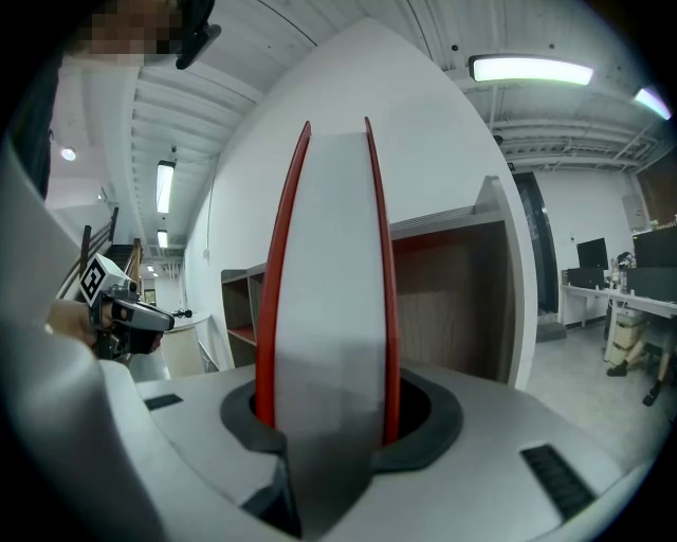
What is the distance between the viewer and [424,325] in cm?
29.0

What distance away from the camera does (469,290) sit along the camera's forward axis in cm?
24.4

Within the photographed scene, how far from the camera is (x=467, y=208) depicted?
24.6cm

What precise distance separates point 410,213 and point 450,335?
0.26 meters

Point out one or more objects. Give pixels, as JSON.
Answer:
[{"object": "book", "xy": [326, 265]}]

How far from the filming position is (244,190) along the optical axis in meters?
0.81

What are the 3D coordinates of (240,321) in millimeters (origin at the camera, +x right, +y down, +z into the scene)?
(-472, 233, 670)

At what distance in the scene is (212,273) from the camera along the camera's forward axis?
123.8 cm

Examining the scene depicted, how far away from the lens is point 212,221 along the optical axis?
1279mm

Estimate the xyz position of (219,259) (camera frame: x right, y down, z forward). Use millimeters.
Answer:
(-941, -96, 1074)

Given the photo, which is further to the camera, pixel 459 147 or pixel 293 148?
pixel 293 148

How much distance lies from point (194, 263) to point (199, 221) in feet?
2.25

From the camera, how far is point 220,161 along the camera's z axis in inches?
51.82

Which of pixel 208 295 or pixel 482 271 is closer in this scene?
pixel 482 271

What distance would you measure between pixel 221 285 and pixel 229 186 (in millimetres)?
884

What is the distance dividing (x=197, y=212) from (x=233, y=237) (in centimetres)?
220.7

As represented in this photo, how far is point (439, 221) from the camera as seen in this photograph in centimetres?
16.6

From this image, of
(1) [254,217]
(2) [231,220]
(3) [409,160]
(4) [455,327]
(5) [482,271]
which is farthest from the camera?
(2) [231,220]
